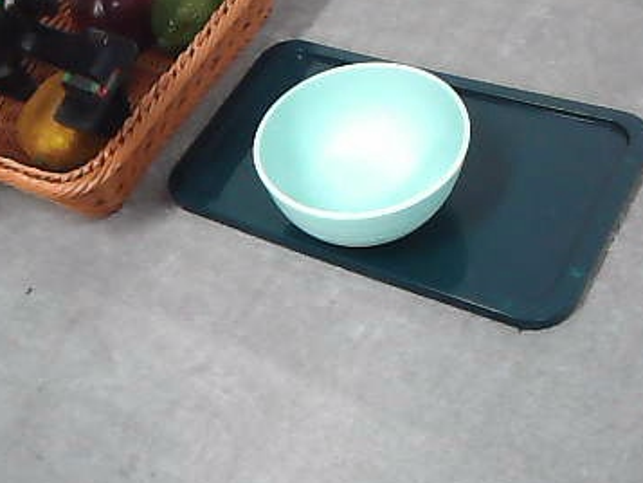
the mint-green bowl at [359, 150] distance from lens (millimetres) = 508
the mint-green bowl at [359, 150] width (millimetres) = 116
